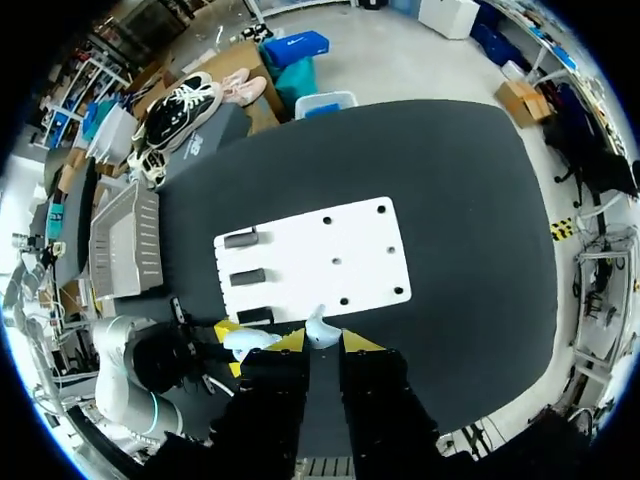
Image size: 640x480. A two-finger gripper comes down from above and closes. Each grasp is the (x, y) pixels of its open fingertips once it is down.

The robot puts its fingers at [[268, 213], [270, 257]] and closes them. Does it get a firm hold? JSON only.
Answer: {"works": false, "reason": "slips"}

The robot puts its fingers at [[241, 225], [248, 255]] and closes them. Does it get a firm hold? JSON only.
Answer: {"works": true}

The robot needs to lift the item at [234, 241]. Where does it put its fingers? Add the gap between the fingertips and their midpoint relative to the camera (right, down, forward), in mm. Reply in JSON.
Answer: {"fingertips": [[243, 227], [248, 253]], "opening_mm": 43, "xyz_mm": [-124, -17, 318]}

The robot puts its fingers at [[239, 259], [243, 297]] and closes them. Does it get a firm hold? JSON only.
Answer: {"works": true}

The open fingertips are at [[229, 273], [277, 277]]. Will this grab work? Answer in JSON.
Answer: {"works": true}

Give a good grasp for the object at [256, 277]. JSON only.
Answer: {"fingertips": [[249, 264], [254, 290]]}

